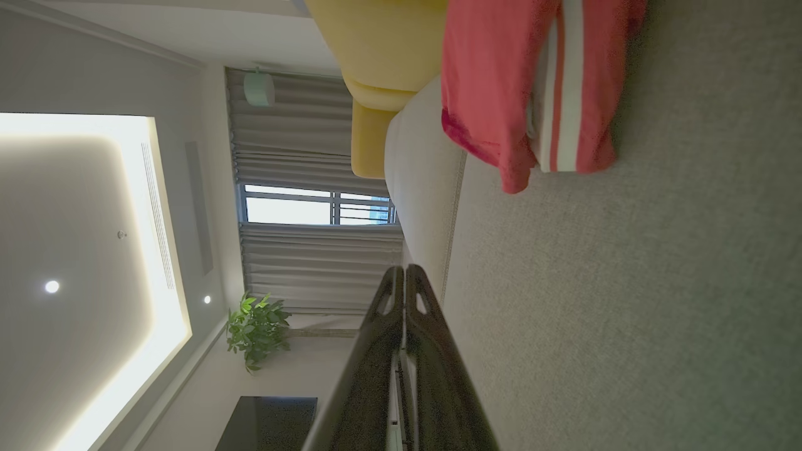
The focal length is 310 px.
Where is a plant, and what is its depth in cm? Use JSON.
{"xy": [257, 326], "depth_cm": 334.2}
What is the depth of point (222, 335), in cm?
381.6
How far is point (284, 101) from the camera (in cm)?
336.7
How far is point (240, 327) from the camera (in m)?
3.329
